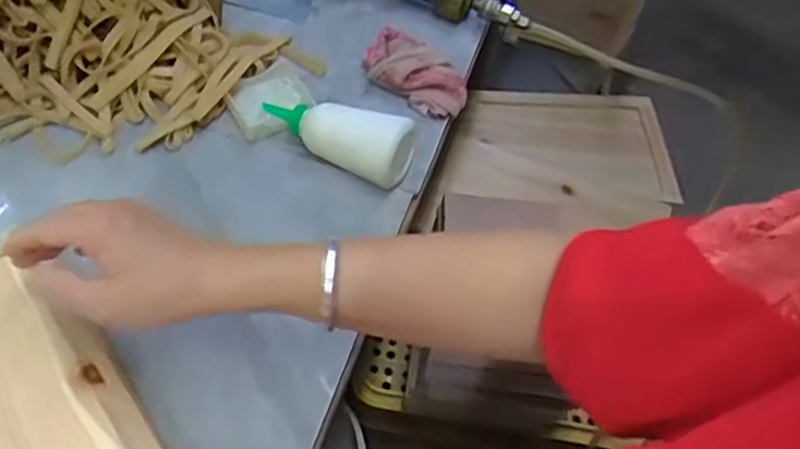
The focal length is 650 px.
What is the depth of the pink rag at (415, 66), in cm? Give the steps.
Edges: (371, 44), (465, 105)
True size ≈ 11.7 cm
Size in pixels = √((465 − 371)² + (105 − 44)²) = 112 px
Distance from the camera = focal length × true size ÷ size in pixels = 650 × 11.7 ÷ 112 = 67.9 cm
